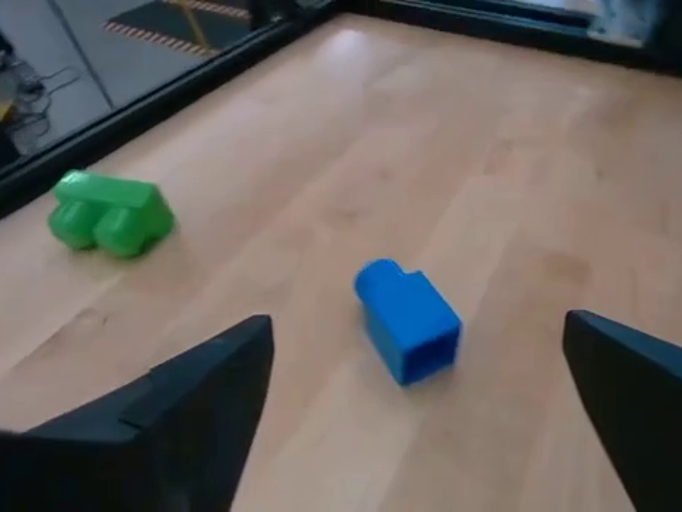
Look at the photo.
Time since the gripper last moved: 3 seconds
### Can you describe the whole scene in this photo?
Two plastic toy bricks, one green and one blue, lie on a light wooden tabletop with a dark raised edge. The dark fingers of a gripper reach in from the lower corners. Part of a grey floor with a striped mat is visible in the background.

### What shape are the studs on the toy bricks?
Round, like short cylinders

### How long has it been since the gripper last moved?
It has been 3 seconds since the gripper last moved.

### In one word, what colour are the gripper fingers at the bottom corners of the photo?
Black

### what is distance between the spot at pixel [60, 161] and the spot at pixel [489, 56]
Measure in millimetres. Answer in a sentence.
The real-world distance between the spot at pixel [60, 161] and the spot at pixel [489, 56] is approximately 400mm.

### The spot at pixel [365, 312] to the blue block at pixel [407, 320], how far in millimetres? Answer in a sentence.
The estimated distance from the blue block at pixel [407, 320] to the spot at pixel [365, 312] is 28mm.

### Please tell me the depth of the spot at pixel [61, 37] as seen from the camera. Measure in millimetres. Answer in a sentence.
In this image, the depth of the spot at pixel [61, 37] is roughly 2935mm.

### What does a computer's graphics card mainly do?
It processes and produces the images shown on the screen.

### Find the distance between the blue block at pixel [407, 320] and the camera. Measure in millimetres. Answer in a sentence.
From where the picture was taken, the blue block at pixel [407, 320] is about 205mm away.

